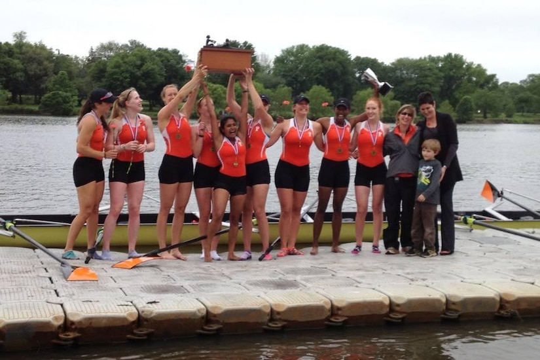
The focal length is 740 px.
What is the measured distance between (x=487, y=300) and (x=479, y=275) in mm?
917

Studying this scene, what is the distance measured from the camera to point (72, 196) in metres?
22.7

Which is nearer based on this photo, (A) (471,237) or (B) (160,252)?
(B) (160,252)

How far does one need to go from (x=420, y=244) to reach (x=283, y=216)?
1860 mm

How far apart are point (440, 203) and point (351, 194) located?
16264mm

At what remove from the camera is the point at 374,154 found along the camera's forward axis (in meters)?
9.38

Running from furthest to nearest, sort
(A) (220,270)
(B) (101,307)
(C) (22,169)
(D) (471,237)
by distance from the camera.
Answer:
(C) (22,169) > (D) (471,237) > (A) (220,270) > (B) (101,307)

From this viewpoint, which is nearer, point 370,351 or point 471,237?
point 370,351

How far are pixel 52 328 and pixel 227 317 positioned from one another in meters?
1.52

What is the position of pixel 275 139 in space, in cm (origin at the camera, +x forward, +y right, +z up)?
(902, 6, 49)

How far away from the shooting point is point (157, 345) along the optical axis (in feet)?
21.0

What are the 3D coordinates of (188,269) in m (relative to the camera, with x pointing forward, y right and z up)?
(8.18, -0.91, -0.99)

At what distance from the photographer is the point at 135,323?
6293 millimetres

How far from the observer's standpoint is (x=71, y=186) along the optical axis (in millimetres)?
24672

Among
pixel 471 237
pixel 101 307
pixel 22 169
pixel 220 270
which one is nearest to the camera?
pixel 101 307

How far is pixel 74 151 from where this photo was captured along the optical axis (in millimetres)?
38219

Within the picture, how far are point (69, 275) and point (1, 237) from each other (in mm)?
3493

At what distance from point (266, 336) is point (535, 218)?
27.0 feet

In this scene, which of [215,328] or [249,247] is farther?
[249,247]

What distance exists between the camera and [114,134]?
27.9ft

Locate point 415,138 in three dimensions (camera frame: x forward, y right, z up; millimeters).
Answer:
(9344, 1847, 526)

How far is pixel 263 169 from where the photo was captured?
8.81 meters

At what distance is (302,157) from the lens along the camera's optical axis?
9.05 metres
